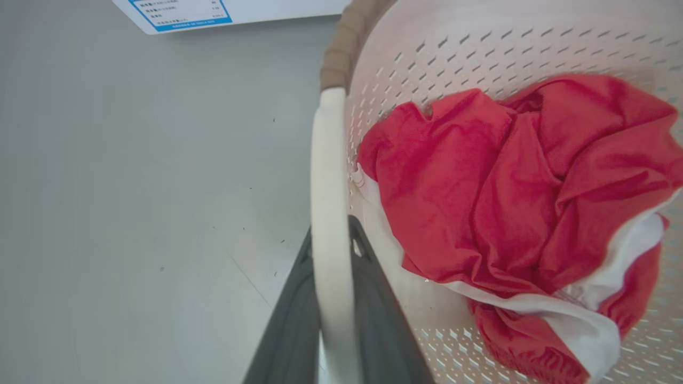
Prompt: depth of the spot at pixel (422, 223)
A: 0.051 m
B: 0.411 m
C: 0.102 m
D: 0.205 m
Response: D

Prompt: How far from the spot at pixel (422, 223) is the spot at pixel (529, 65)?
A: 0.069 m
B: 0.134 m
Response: B

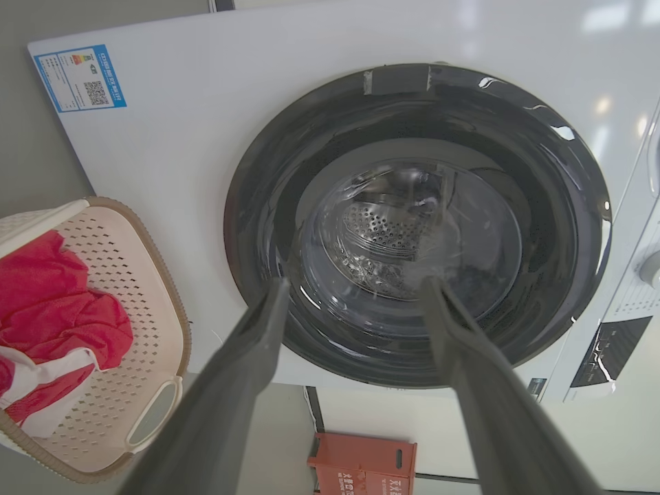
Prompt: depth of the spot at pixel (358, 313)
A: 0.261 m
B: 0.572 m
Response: B

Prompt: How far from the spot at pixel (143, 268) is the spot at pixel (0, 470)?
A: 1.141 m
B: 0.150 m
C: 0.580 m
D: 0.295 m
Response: D

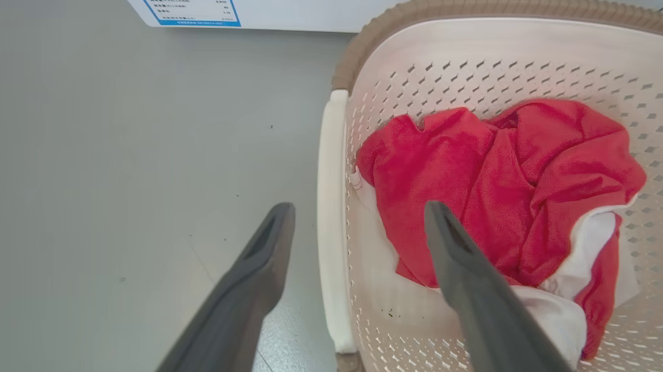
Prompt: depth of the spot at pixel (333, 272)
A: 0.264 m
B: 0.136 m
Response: B

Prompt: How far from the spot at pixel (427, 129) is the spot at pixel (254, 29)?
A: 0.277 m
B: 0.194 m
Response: B

